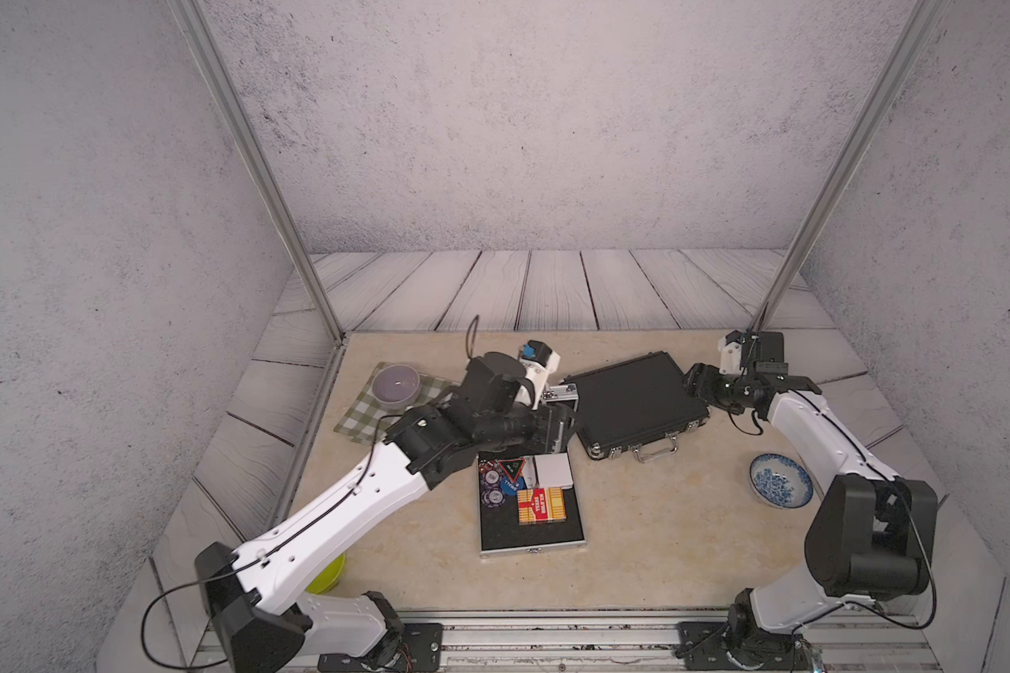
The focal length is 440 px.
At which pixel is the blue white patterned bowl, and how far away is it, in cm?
(772, 480), 93.4 cm
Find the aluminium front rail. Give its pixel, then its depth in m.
(546, 649), 0.757 m
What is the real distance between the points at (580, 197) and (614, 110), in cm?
18.4
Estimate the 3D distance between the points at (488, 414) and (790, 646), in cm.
59.7
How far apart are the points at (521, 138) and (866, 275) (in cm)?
73.4
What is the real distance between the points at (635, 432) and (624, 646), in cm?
39.4
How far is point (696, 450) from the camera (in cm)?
99.2
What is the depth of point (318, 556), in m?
0.420
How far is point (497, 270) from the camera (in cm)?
112.7
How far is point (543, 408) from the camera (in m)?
0.592
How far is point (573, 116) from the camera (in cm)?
85.0
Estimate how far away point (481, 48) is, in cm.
76.8
